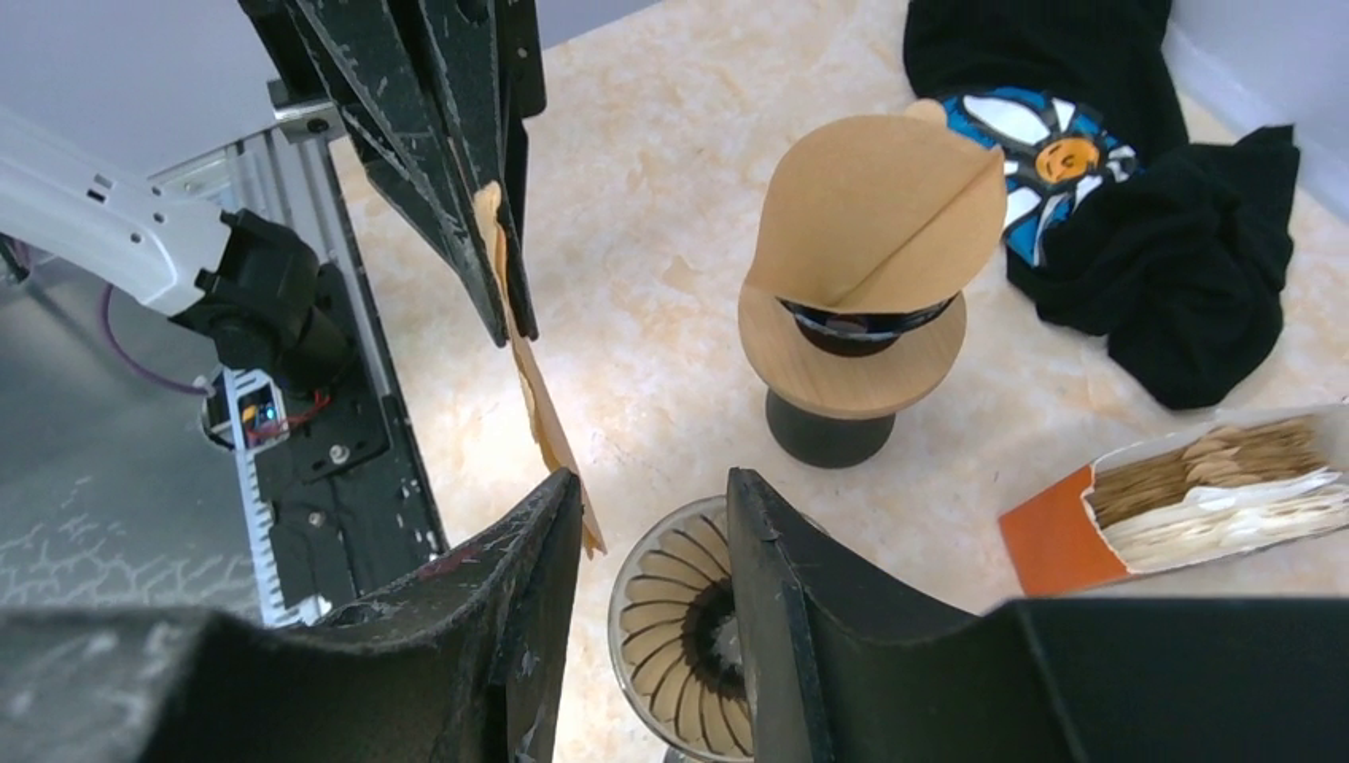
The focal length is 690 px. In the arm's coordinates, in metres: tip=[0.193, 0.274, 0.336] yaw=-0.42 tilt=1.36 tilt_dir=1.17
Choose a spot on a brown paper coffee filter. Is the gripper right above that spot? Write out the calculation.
Brown paper coffee filter: at (886, 191)
Going straight down, the gripper lands at: (707, 636)
Error right in the picture ≈ 0.094 m
Error up in the picture ≈ 0.179 m
Picture right, in the arm's axes = (cos(yaw), sin(yaw)) = (cos(-0.42), sin(-0.42)) = (0.913, -0.408)
Picture up, in the arm's axes = (-sin(yaw), cos(yaw)) = (0.408, 0.913)
Move = error right × picture right + error up × picture up = 0.094 × (0.913, -0.408) + 0.179 × (0.408, 0.913) = (0.159, 0.125) m
Goal = tip + move = (0.193, 0.274) + (0.159, 0.125) = (0.352, 0.399) m
Distance to move = √(0.159² + 0.125²) = 0.202 m
Lined up (within 0.02 m)? 0.202 ≥ 0.02, so no
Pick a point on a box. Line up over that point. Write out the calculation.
Box: at (1065, 560)
Going straight down, the gripper lands at: (707, 636)
Error right in the picture ≈ 0.191 m
Error up in the picture ≈ 0.037 m
Picture right, in the arm's axes = (cos(yaw), sin(yaw)) = (cos(-0.42), sin(-0.42)) = (0.913, -0.408)
Picture up, in the arm's axes = (-sin(yaw), cos(yaw)) = (0.408, 0.913)
Move = error right × picture right + error up × picture up = 0.191 × (0.913, -0.408) + 0.037 × (0.408, 0.913) = (0.189, -0.044) m
Goal = tip + move = (0.193, 0.274) + (0.189, -0.044) = (0.382, 0.230) m
Distance to move = √(0.189² + (-0.044)²) = 0.194 m
Lined up to begin with (within 0.02 m)? 0.194 ≥ 0.02, so no
